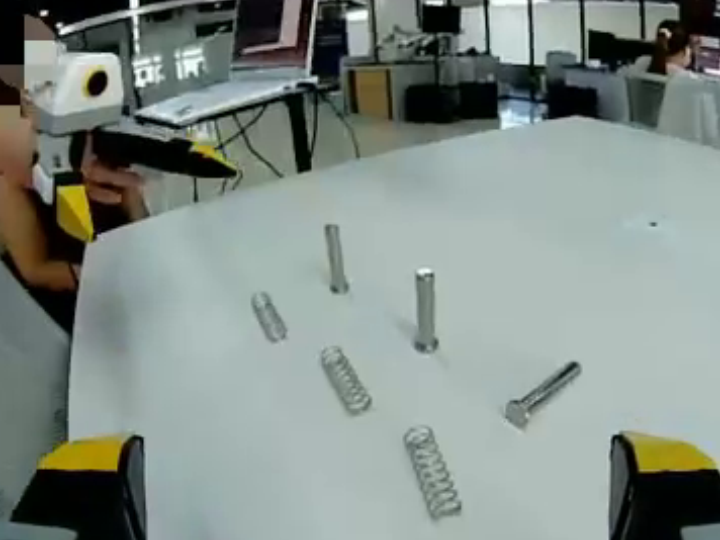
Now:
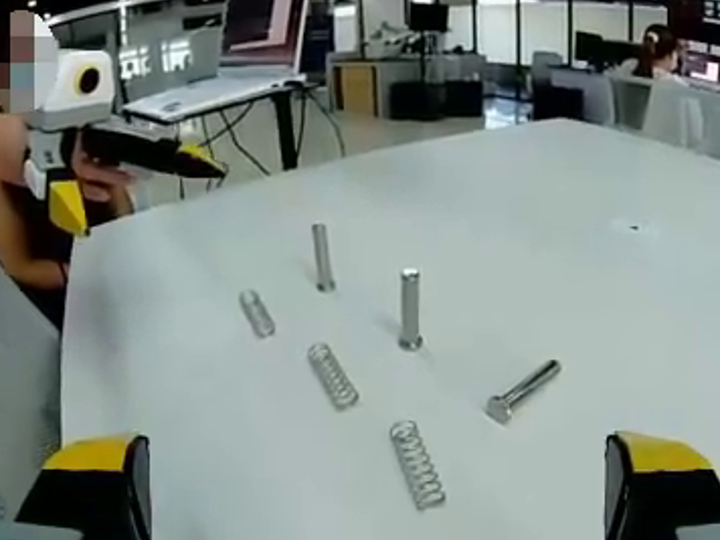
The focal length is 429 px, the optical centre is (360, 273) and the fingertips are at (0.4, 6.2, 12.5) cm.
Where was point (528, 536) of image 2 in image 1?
out of view
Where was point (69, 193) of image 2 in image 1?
[76, 198]
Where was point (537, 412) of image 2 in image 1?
[555, 415]
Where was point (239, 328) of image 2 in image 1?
[251, 332]
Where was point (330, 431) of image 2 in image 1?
[342, 436]
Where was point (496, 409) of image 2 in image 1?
[514, 413]
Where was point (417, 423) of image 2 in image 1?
[433, 429]
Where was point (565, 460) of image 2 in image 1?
[581, 465]
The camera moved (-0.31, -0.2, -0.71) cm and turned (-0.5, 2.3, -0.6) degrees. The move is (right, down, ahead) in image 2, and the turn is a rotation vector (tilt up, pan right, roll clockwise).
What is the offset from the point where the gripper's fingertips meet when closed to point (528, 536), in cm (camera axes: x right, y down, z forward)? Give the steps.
Same point in image 1: out of view, so can't triangulate
Depth ≈ 17.0 cm
Right of the camera ≈ 8.3 cm
Down from the camera ≈ 13.0 cm
From the fingertips = (right, down, depth) - fingertips = (8.3, 13.0, 17.0) - (0.4, 6.2, 12.5) = (7.9, 6.8, 4.5) cm
Between the fingers? no
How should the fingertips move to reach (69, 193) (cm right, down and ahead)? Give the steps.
Same point in image 1: (76, 198)
Lens distortion: too large to triangulate
Depth ≈ 24.3 cm
Right of the camera ≈ -20.1 cm
Down from the camera ≈ -5.5 cm
From the fingertips = (right, down, depth) - fingertips = (-20.1, -5.5, 24.3) - (0.4, 6.2, 12.5) = (-20.5, -11.7, 11.8) cm
Between the fingers? no
